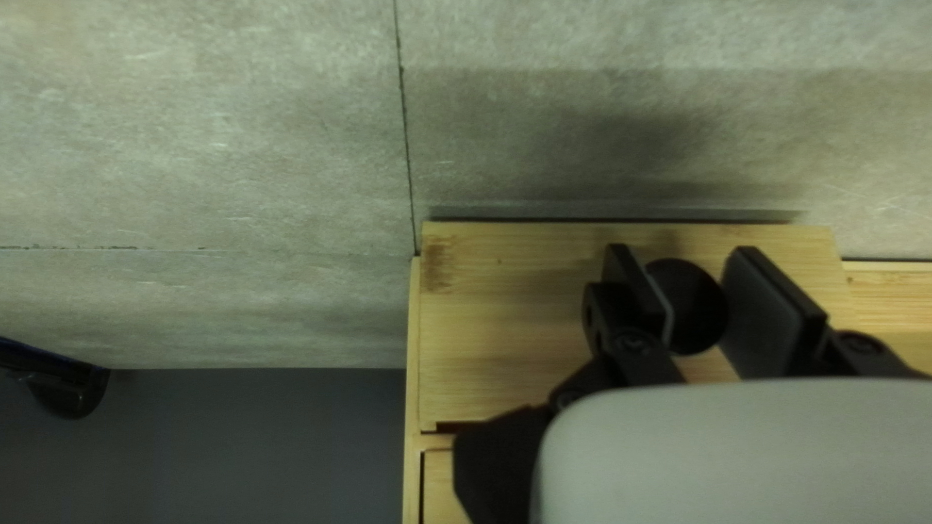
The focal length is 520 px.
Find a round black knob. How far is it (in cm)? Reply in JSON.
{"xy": [689, 310], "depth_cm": 15.5}
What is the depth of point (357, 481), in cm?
51.2
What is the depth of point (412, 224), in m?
0.209
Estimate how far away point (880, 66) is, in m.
0.129
